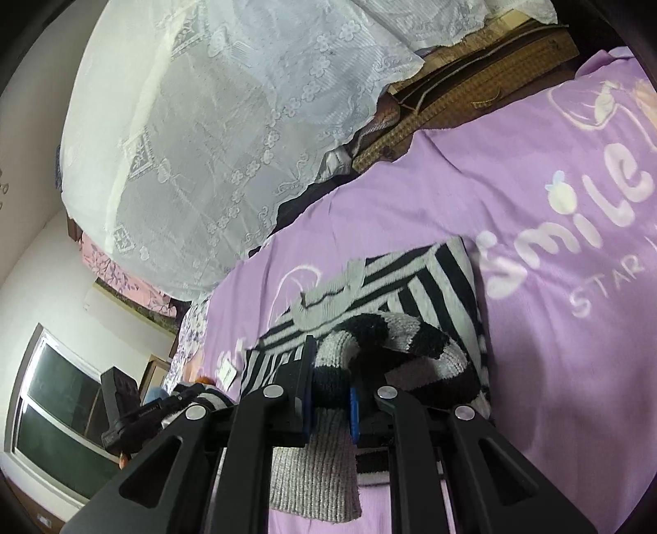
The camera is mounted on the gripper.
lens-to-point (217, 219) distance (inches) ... 30.6
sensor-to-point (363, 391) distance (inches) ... 3.3
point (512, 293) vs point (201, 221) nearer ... point (512, 293)
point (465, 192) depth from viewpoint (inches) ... 8.9
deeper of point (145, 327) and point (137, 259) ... point (145, 327)
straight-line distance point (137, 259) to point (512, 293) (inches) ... 51.3
